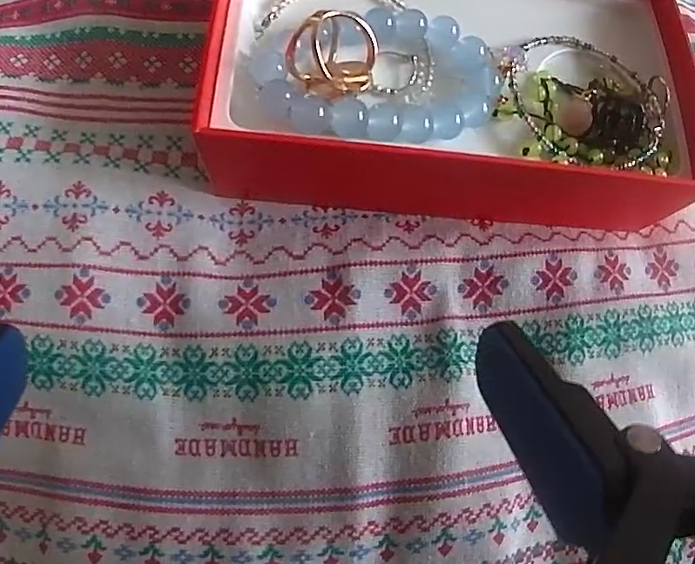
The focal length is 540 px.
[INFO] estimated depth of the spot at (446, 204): 18 centimeters
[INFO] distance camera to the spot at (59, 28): 18 centimeters
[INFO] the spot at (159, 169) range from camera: 19 centimeters
